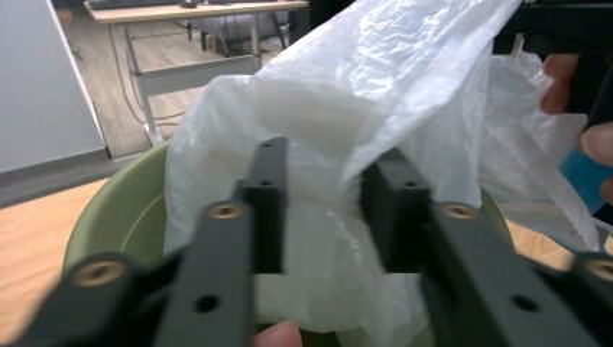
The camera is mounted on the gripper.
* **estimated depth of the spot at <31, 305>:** 32.7 cm
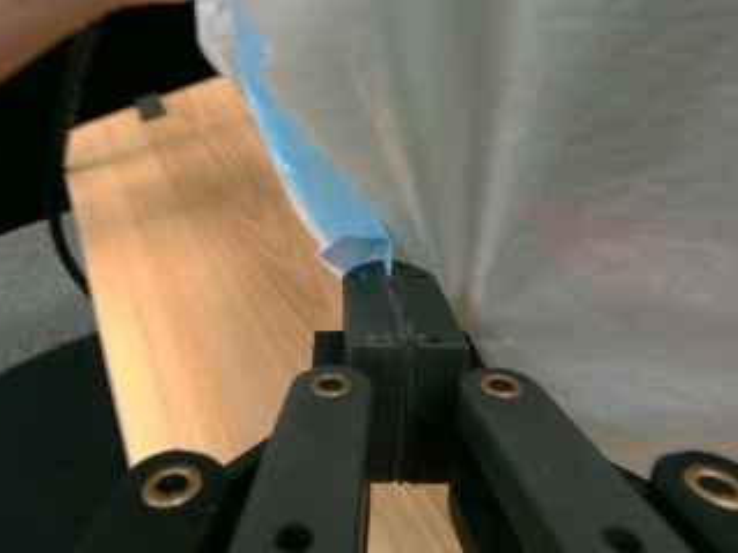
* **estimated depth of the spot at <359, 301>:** 9.6 cm
